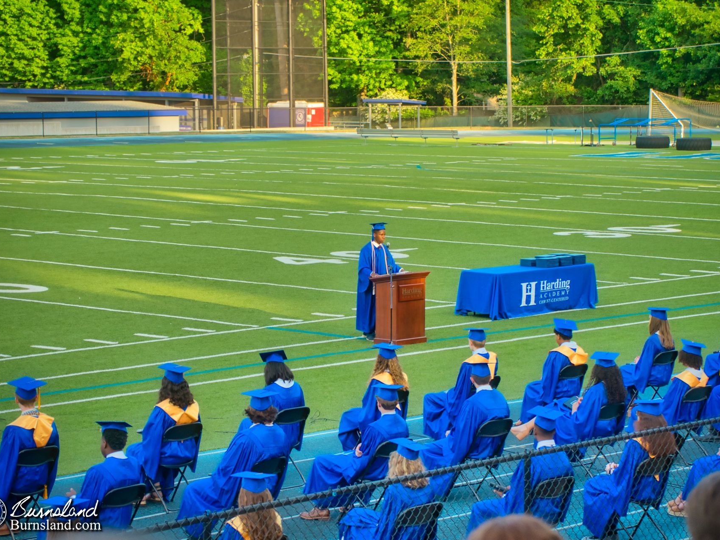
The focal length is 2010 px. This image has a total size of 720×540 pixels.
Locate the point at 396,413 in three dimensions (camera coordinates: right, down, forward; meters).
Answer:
(0.27, 1.08, 15.09)

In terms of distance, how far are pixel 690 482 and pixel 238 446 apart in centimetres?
313

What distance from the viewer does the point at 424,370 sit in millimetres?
23574

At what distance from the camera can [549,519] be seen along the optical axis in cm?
1303

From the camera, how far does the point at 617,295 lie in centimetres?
3182

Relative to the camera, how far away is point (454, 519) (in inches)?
540

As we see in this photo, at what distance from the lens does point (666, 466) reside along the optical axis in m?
13.2

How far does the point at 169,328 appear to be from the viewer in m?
27.6

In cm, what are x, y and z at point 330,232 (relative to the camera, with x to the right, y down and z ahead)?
(-67, -84, 4485)

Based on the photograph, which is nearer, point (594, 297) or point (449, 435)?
point (449, 435)

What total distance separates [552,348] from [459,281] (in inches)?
193

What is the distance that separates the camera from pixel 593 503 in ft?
43.9

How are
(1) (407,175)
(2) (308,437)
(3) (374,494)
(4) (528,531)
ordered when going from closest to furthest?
(4) (528,531) → (3) (374,494) → (2) (308,437) → (1) (407,175)

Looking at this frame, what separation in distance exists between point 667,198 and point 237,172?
22.8m

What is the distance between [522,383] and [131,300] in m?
10.5

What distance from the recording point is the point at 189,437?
15118 millimetres

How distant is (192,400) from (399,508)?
446 cm

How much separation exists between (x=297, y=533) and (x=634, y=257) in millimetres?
25103

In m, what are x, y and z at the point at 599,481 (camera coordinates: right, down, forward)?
(1.61, 1.42, 13.51)

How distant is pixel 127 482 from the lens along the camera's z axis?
42.6ft

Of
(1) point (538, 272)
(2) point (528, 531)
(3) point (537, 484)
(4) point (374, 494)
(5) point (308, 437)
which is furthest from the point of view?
(1) point (538, 272)

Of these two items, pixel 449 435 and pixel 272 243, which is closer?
pixel 449 435

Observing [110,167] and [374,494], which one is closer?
[374,494]
